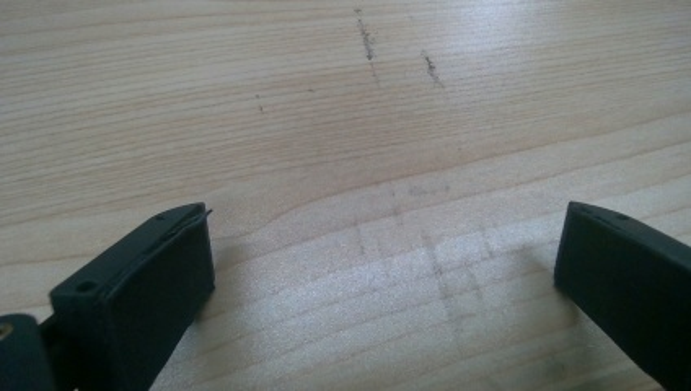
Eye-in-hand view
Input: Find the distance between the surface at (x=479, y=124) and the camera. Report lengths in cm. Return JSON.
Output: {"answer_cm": 12.2}
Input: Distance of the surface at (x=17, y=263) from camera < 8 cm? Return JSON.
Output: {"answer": false}
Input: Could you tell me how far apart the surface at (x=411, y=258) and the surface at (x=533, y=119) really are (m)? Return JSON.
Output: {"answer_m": 0.068}
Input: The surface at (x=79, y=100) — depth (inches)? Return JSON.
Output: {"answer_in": 5.0}
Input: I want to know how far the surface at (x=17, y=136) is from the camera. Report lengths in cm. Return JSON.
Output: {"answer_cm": 12.1}
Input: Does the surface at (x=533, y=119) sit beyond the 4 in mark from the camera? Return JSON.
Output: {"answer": true}
